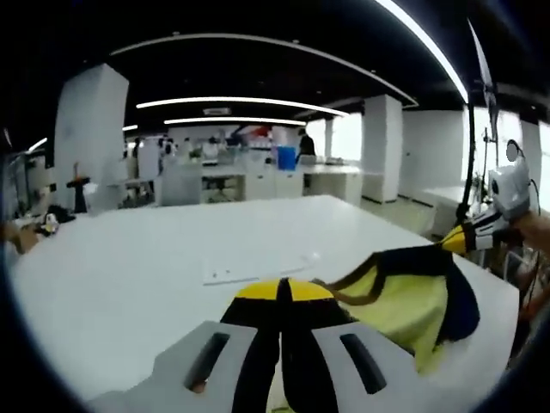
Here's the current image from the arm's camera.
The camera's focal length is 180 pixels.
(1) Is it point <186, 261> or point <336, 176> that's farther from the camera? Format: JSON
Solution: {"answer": "point <336, 176>"}
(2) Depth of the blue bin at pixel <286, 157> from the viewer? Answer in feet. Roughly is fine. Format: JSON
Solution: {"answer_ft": 9}
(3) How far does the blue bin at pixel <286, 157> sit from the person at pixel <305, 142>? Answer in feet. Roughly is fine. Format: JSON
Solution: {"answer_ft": 7}
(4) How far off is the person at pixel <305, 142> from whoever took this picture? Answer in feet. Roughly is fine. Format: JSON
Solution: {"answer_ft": 15}
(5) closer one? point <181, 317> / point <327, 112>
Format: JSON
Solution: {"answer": "point <181, 317>"}
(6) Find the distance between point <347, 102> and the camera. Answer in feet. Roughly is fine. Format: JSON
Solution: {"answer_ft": 15}
